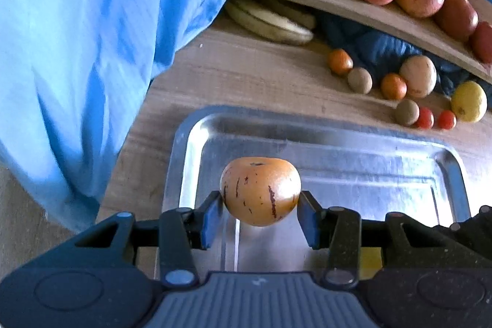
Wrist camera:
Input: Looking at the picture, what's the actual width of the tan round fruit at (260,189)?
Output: My estimate is 41 mm.
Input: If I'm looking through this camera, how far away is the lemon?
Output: It's 278 mm away.
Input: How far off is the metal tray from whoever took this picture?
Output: The metal tray sits about 240 mm away.
